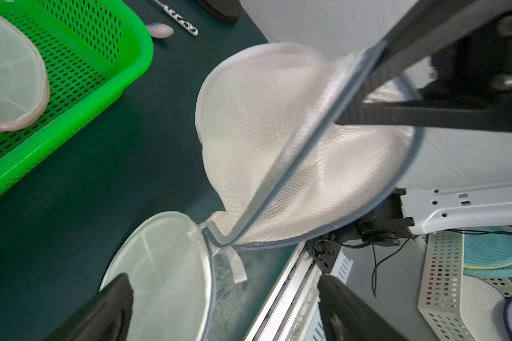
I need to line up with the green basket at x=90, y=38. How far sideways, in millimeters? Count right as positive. -202
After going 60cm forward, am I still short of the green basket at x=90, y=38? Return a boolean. False
